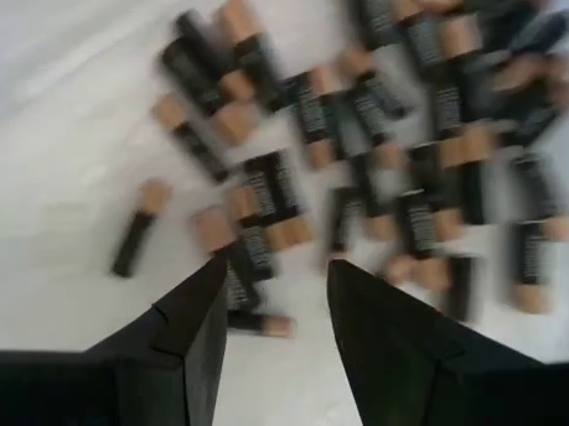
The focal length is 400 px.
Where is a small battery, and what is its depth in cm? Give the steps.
Location: (155, 191)
Edges: (122, 277), (160, 180)
Size in the image = √((160 − 122)² + (277 − 180)²) = 104 px
Real size ≈ 4.2 cm
Depth = focal length × real size ÷ size in the image = 400 × 4.2 ÷ 104 = 16.2 cm
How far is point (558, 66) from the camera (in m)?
0.195
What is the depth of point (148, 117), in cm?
16.9
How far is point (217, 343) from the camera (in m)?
0.089
